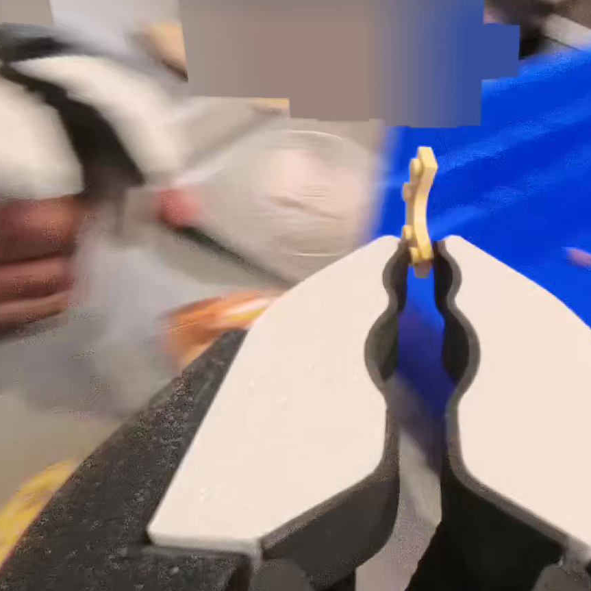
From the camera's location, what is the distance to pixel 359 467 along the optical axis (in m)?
0.073

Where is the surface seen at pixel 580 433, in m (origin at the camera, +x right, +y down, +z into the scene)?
(0.040, 0.019, 0.071)

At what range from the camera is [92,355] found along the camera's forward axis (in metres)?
0.288

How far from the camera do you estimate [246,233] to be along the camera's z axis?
1.053 ft

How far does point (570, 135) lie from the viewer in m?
0.222

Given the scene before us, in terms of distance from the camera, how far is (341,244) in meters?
0.323

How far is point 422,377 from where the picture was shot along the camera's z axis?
0.204m

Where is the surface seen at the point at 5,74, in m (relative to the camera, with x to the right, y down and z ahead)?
(-0.093, -0.075, 0.214)

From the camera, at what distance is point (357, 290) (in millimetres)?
106

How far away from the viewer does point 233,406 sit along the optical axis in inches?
3.34

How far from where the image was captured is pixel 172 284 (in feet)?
1.040

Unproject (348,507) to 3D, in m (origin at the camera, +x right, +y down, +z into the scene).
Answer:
(0.008, 0.026, 0.069)
